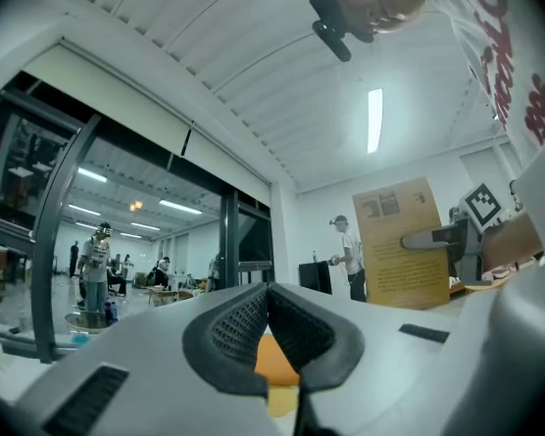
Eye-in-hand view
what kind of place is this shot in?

Bright indoor workspace with glass partitions

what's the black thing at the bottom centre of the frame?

It's a pair of gripper fingers with textured inner pads.

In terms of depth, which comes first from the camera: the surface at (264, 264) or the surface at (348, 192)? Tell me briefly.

Going with the surface at (264, 264).

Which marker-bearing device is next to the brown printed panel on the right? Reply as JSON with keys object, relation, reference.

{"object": "gripper with a black-and-white square marker", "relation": "next to", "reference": "brown printed panel"}

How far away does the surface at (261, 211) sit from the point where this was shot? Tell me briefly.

Around 2.60 meters.

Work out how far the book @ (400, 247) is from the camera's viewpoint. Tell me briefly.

About 0.22 meters from the camera.

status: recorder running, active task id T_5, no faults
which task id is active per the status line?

T_5

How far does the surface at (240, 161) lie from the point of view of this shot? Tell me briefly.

2.15 meters.

